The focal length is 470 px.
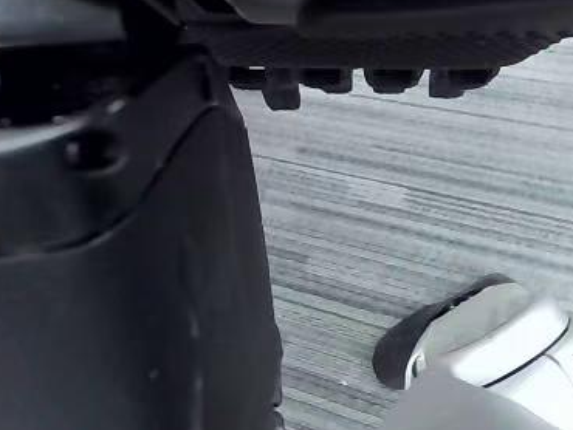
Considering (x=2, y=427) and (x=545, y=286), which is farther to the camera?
(x=545, y=286)

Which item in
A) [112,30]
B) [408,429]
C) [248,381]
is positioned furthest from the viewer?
[408,429]

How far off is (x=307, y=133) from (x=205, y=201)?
612 millimetres

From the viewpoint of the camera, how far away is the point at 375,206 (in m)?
0.608

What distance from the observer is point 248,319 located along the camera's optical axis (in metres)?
0.075

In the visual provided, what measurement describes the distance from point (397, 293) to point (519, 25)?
0.540 meters

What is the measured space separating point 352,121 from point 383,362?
1.050ft

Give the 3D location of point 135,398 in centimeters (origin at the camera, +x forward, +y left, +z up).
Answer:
(5.8, 1.8, -2.2)

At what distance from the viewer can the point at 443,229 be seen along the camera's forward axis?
1.887 feet

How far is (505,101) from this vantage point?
590mm

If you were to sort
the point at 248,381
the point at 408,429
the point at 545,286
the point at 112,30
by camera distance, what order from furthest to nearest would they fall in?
1. the point at 545,286
2. the point at 408,429
3. the point at 248,381
4. the point at 112,30

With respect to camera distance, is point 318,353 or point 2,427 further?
point 318,353

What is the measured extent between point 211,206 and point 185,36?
0.078 feet

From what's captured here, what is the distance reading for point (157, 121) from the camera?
54 mm

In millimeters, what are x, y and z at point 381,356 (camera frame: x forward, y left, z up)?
(543, -110, -163)

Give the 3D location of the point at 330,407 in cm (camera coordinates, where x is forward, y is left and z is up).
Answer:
(56.6, -5.3, -22.8)

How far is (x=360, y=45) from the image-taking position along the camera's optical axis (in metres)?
0.071

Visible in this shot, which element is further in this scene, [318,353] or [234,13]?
[318,353]

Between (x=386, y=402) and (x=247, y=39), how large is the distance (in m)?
0.554

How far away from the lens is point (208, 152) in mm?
63

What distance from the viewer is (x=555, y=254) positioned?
532mm

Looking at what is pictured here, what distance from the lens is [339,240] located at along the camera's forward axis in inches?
24.04

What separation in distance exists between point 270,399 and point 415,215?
52.9 centimetres
